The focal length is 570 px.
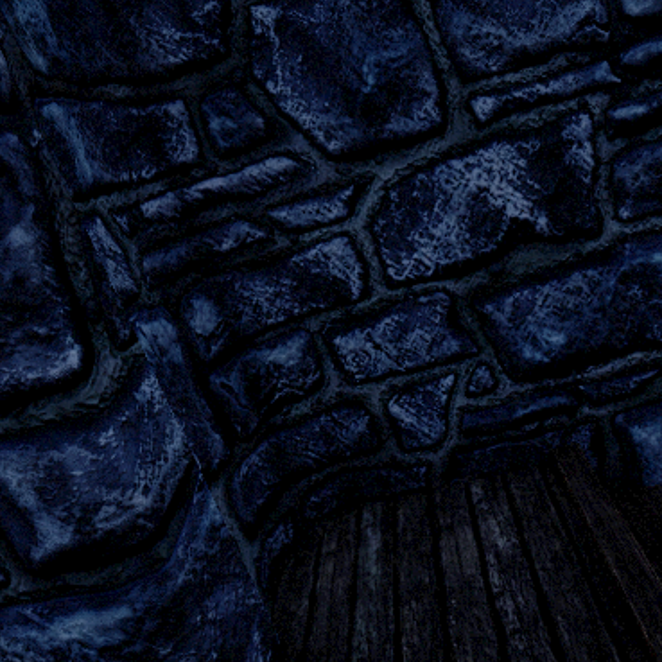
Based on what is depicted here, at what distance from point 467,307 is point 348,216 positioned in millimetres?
751

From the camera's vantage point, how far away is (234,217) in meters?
2.79

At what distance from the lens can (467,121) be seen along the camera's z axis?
2566mm

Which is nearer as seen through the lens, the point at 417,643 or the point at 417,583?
the point at 417,643

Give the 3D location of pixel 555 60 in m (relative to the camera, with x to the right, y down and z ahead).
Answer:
(1.01, -1.22, 2.44)

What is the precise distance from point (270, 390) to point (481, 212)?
1.39 meters

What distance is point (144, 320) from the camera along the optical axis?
7.70 feet

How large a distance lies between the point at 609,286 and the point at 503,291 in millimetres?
516

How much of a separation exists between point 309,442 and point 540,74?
2152mm

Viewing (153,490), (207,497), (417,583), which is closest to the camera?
(153,490)

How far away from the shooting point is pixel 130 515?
156 cm

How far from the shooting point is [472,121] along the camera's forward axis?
2564 millimetres

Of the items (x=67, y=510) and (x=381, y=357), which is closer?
(x=67, y=510)

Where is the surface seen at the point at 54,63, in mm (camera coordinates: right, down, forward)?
(-1040, -1019, 2171)

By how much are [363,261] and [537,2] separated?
4.56ft

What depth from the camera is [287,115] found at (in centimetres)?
264

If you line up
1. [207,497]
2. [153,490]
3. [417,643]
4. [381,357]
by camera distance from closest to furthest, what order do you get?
[153,490]
[207,497]
[417,643]
[381,357]

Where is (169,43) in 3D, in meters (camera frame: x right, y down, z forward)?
(-0.72, -1.30, 2.55)

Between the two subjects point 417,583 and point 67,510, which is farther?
point 417,583

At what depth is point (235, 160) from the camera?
8.98 ft

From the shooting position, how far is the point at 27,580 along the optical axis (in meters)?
1.56

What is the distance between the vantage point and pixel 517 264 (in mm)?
2762

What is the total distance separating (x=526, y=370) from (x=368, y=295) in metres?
0.91
